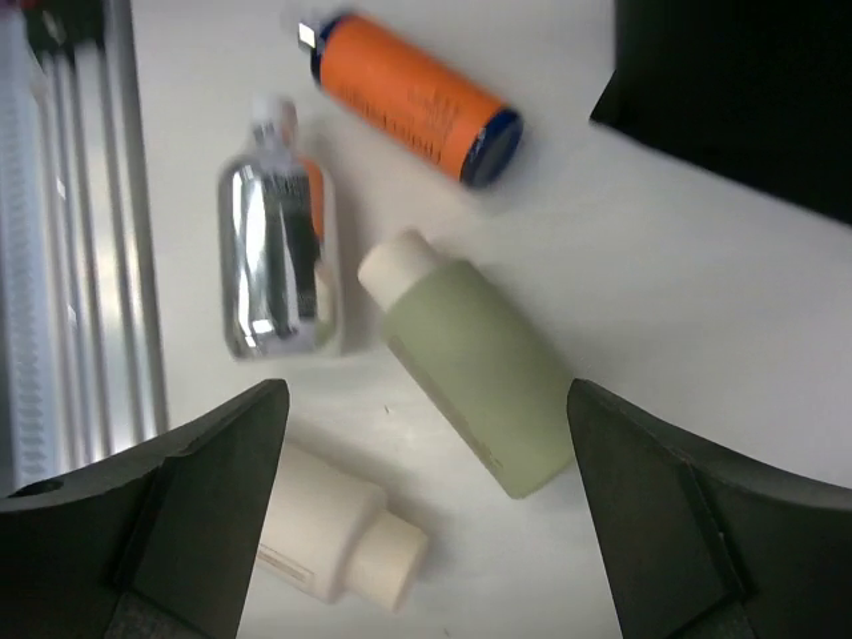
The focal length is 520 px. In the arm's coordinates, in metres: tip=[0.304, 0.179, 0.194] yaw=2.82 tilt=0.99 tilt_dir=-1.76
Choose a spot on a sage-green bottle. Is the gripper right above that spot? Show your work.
Sage-green bottle: at (478, 374)
Spot straight below the gripper: (473, 387)
Gap right in the picture ≈ 0.003 m
Gap up in the picture ≈ 0.006 m
Picture right, in the arm's axes = (cos(yaw), sin(yaw)) = (cos(2.82), sin(2.82)) = (-0.949, 0.316)
Picture up, in the arm's axes = (-sin(yaw), cos(yaw)) = (-0.316, -0.949)
Move = gap right × picture right + gap up × picture up = 0.003 × (-0.949, 0.316) + 0.006 × (-0.316, -0.949) = (-0.005, -0.005) m
Target = tip + move = (0.304, 0.179) + (-0.005, -0.005) = (0.299, 0.174) m
Length of the move = √((-0.005)² + (-0.005)²) = 0.007 m
Lined up (within 0.02 m)? 0.007 < 0.02, so yes
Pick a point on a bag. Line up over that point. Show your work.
Bag: at (739, 93)
Spot straight below the gripper: (473, 387)
Gap right in the picture ≈ 0.128 m
Gap up in the picture ≈ 0.134 m
Picture right, in the arm's axes = (cos(yaw), sin(yaw)) = (cos(2.82), sin(2.82)) = (-0.949, 0.316)
Picture up, in the arm's axes = (-sin(yaw), cos(yaw)) = (-0.316, -0.949)
Move = gap right × picture right + gap up × picture up = 0.128 × (-0.949, 0.316) + 0.134 × (-0.316, -0.949) = (-0.164, -0.087) m
Target = tip + move = (0.304, 0.179) + (-0.164, -0.087) = (0.140, 0.092) m
Length of the move = √((-0.164)² + (-0.087)²) = 0.186 m
Already lined up (within 0.02 m)? 0.186 ≥ 0.02, so no
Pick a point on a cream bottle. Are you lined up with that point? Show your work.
Cream bottle: at (334, 526)
Spot straight below the gripper: (473, 387)
Gap right in the picture ≈ -0.077 m
Gap up in the picture ≈ -0.074 m
Picture right, in the arm's axes = (cos(yaw), sin(yaw)) = (cos(2.82), sin(2.82)) = (-0.949, 0.316)
Picture up, in the arm's axes = (-sin(yaw), cos(yaw)) = (-0.316, -0.949)
Move = gap right × picture right + gap up × picture up = -0.077 × (-0.949, 0.316) + (-0.074) × (-0.316, -0.949) = (0.096, 0.046) m
Target = tip + move = (0.304, 0.179) + (0.096, 0.046) = (0.400, 0.225) m
Length of the move = √(0.096² + 0.046²) = 0.106 m
Lined up (within 0.02 m)? 0.106 ≥ 0.02, so no
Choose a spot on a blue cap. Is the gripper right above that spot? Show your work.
Blue cap: at (494, 147)
Spot straight below the gripper: (473, 387)
Gap right in the picture ≈ 0.011 m
Gap up in the picture ≈ 0.137 m
Picture right, in the arm's axes = (cos(yaw), sin(yaw)) = (cos(2.82), sin(2.82)) = (-0.949, 0.316)
Picture up, in the arm's axes = (-sin(yaw), cos(yaw)) = (-0.316, -0.949)
Move = gap right × picture right + gap up × picture up = 0.011 × (-0.949, 0.316) + 0.137 × (-0.316, -0.949) = (-0.054, -0.127) m
Target = tip + move = (0.304, 0.179) + (-0.054, -0.127) = (0.250, 0.052) m
Length of the move = √((-0.054)² + (-0.127)²) = 0.138 m
Lined up (within 0.02 m)? 0.138 ≥ 0.02, so no
